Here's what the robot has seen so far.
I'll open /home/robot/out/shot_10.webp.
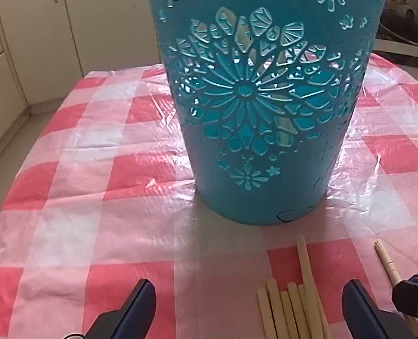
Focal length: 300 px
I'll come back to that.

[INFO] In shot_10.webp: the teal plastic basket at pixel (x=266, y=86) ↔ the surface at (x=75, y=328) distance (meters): 0.162
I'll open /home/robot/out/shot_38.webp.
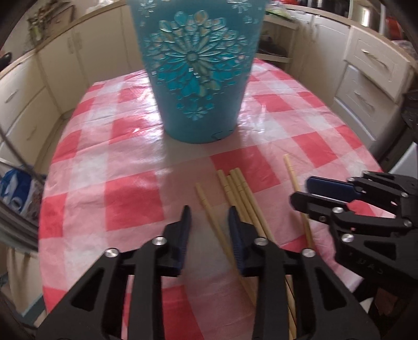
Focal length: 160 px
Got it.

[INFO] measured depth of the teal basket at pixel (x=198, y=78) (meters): 0.111
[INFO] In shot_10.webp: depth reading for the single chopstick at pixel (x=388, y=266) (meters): 0.150
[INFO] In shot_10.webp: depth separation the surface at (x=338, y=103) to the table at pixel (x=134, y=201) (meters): 0.083
